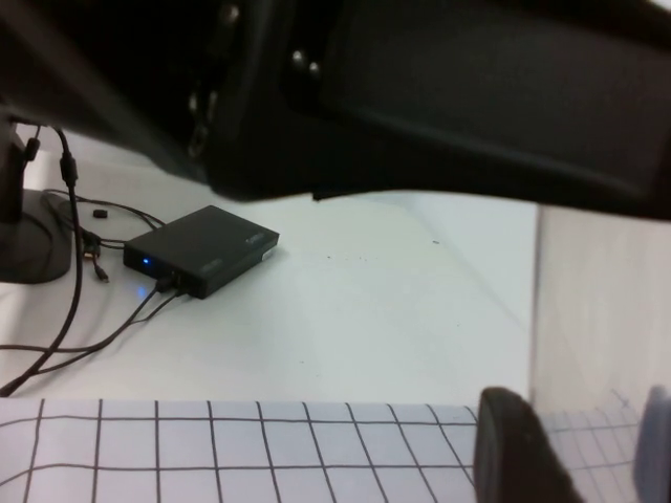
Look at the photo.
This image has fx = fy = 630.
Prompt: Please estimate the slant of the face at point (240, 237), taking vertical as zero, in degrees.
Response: 90

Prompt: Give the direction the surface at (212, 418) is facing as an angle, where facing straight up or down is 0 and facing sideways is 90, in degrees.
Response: 0

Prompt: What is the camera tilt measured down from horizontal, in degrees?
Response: 24

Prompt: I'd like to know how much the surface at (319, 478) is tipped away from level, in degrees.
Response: 2

